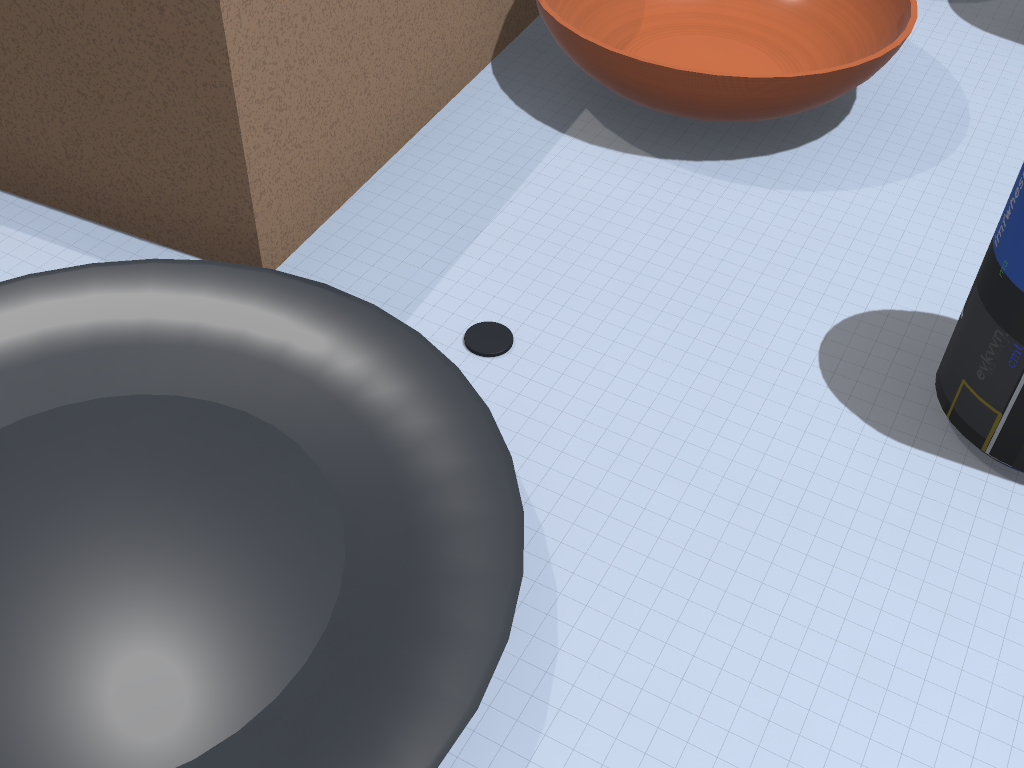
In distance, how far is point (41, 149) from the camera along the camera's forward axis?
44.5 centimetres

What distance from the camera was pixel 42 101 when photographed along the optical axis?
0.426m

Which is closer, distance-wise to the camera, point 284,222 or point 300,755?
point 300,755

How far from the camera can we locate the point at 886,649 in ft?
1.054

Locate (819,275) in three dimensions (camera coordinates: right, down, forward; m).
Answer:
(0.127, -0.045, 0.449)

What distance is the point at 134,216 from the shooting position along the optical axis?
44.7 centimetres

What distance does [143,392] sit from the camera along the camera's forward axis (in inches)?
15.06

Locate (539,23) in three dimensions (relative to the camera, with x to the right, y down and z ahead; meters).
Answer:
(0.015, -0.200, 0.606)

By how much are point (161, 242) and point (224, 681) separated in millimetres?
214

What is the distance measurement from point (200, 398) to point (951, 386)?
0.859 ft

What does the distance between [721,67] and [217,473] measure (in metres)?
0.352

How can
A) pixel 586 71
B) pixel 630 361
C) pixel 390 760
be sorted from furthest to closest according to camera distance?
1. pixel 586 71
2. pixel 630 361
3. pixel 390 760

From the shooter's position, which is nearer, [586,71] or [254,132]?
[254,132]

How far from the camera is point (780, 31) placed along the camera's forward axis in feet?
1.932

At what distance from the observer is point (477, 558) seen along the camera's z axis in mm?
318

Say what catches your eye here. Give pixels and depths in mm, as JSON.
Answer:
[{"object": "coin", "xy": [488, 339], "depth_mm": 411}]

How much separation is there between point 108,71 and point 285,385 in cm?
13.5

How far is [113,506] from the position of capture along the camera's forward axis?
34.6 cm
